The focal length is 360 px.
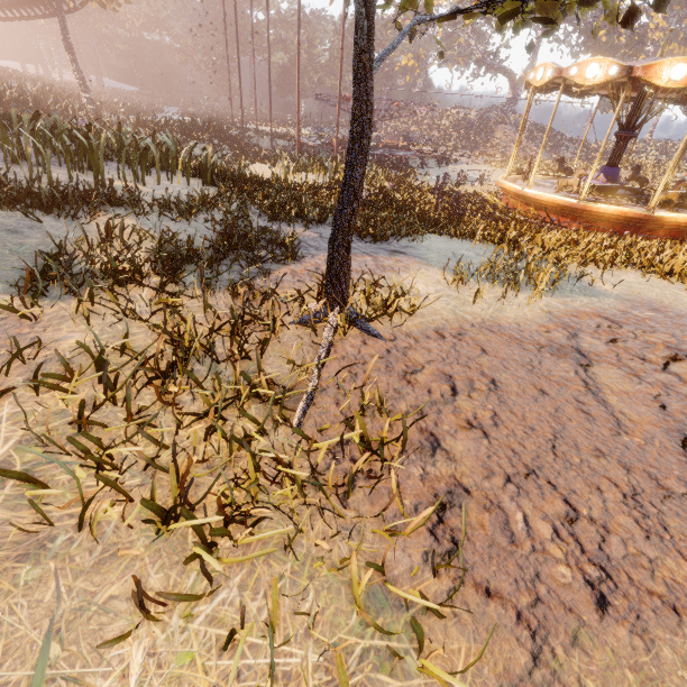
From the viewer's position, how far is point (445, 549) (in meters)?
2.04

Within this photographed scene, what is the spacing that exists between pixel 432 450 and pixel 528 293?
369cm

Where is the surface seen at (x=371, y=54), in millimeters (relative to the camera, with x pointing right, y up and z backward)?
(211, 2208, -2703)

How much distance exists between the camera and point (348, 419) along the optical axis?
107 inches

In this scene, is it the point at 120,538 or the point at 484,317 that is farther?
the point at 484,317

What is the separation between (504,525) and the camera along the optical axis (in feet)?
7.25

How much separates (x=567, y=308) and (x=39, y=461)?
5748mm

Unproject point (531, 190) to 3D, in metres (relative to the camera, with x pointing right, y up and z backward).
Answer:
(6.75, 5.50, -12.76)

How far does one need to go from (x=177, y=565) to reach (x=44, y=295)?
117 inches

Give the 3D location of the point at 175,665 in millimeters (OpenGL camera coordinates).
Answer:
(-656, -1256, -1429)

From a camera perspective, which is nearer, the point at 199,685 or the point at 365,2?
the point at 199,685

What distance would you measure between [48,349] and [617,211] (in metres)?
14.5

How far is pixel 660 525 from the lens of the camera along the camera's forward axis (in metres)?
2.32

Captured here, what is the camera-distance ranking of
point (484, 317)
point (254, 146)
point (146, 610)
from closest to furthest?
point (146, 610) → point (484, 317) → point (254, 146)

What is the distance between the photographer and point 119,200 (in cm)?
596

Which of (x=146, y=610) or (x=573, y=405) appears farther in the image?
(x=573, y=405)

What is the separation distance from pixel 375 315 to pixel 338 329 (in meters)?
0.50

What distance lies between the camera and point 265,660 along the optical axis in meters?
1.50

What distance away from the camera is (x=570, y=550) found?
2.13 m

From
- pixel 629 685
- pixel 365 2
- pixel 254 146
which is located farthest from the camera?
pixel 254 146

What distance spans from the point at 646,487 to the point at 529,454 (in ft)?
2.57

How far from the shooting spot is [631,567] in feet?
6.81

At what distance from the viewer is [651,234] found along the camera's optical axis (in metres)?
11.7
